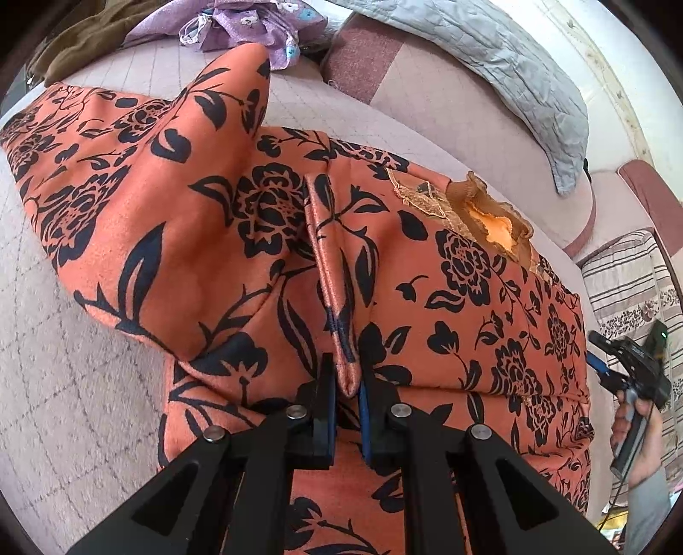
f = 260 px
Prompt: Find the distance between the orange blouse at (469, 308) and the camera. I need it in mm. No need to be exact. Reply in plain English.
Response: From the viewpoint of this photo, the orange blouse at (469, 308) is 154 mm away.

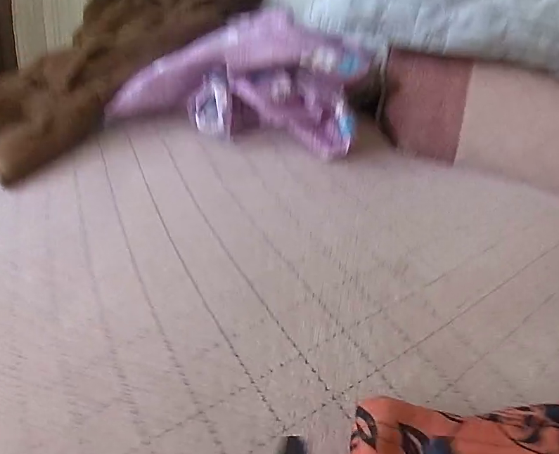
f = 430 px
Prompt: Find the distance between point (183, 168) and the camera. I need it in mm. No need to be exact. Reply in plain English.
Response: From the viewpoint of this photo, point (183, 168) is 392 mm away.

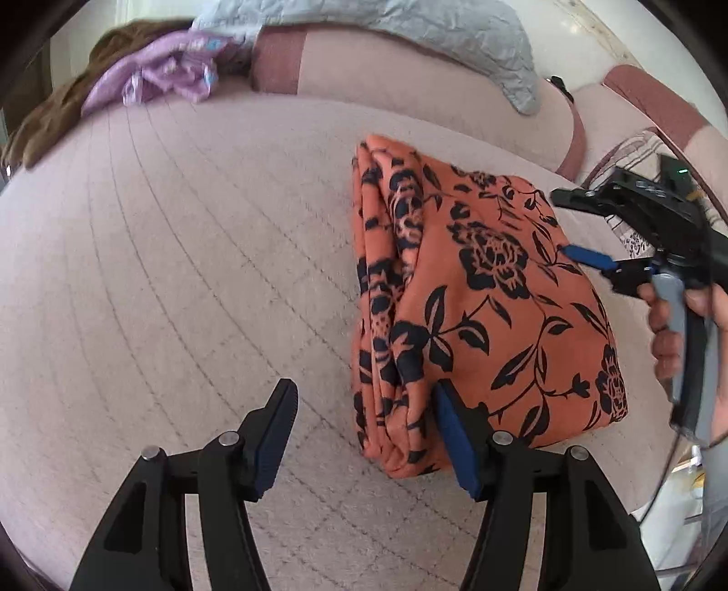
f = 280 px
Prompt: Find the distance between the pale quilted cushion at (181, 272) and the camera. I need it in mm. No need to be exact. Reply in plain English.
Response: From the viewpoint of this photo, the pale quilted cushion at (181, 272) is 166 mm away.

